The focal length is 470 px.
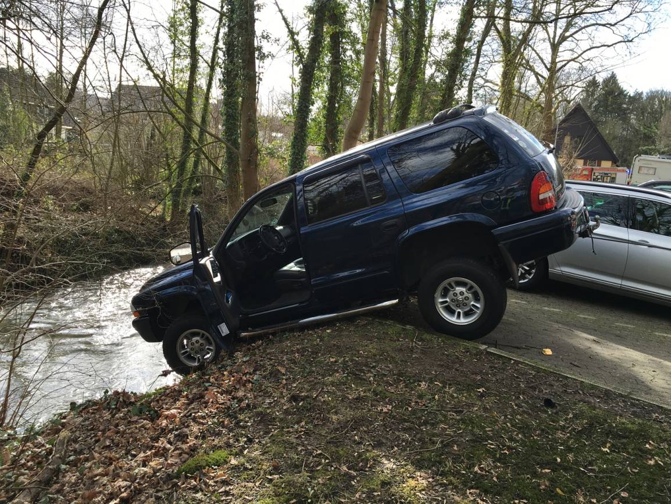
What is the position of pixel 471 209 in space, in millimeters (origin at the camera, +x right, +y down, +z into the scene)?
(1310, -411, 4477)

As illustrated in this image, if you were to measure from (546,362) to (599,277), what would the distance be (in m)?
2.96

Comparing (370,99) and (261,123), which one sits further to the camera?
(261,123)

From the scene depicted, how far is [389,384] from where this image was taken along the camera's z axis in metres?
3.95

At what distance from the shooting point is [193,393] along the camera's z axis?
450cm

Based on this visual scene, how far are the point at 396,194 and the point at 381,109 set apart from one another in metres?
18.1

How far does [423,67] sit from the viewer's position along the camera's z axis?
54.7ft

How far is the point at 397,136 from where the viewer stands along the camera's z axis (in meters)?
5.02

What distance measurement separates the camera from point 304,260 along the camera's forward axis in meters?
5.15

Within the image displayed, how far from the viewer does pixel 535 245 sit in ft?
14.2

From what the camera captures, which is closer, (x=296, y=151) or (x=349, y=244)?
(x=349, y=244)

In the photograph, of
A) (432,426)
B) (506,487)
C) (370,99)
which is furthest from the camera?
(370,99)

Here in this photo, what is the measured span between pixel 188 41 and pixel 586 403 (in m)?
18.0

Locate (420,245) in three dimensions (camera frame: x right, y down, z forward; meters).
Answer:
(0.88, -0.07, 4.86)

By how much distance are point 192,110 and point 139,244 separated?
5854 mm

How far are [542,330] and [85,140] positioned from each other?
9.04m

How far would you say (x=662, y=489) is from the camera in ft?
9.01

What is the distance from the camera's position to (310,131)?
64.1 feet

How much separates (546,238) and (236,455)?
3.22 metres

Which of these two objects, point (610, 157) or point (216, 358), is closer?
point (216, 358)

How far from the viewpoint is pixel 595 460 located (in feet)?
9.82

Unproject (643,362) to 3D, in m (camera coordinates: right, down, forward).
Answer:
(3.16, 1.13, 4.78)

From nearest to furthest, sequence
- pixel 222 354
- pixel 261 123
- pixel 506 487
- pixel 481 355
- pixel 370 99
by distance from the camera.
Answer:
1. pixel 506 487
2. pixel 481 355
3. pixel 222 354
4. pixel 370 99
5. pixel 261 123
